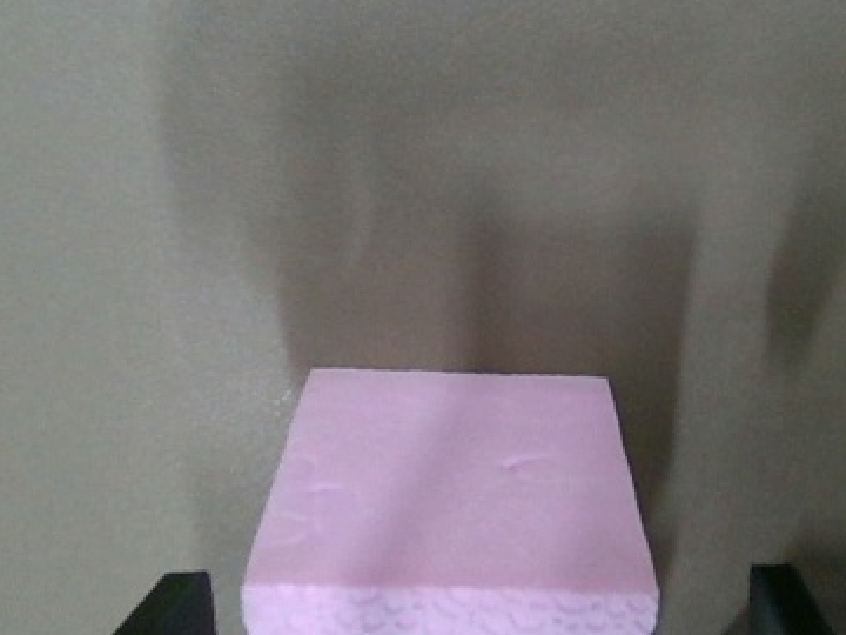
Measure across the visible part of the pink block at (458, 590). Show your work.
True span ≈ 5.7 cm
Endpoints: (243, 590), (656, 590)
Span in the image = 656 − 243 = 413 px
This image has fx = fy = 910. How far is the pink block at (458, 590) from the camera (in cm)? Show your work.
Depth = focal length × true span ÷ span in the image = 910 × 5.7 ÷ 413 = 12.6 cm
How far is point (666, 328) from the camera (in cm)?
18.2
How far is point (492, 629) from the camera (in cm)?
12.7
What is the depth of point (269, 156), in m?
0.167
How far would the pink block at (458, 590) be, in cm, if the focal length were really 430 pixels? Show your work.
Depth = focal length × true span ÷ span in the image = 430 × 5.7 ÷ 413 = 5.9 cm
